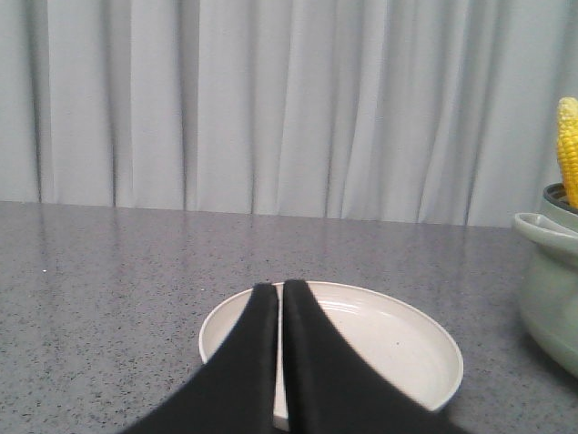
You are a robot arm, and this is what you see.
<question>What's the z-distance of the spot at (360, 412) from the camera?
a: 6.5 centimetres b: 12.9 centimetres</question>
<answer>a</answer>
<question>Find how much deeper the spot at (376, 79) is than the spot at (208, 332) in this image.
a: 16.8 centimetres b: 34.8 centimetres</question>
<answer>b</answer>
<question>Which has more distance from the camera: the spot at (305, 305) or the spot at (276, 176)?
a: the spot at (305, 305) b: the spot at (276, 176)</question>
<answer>b</answer>
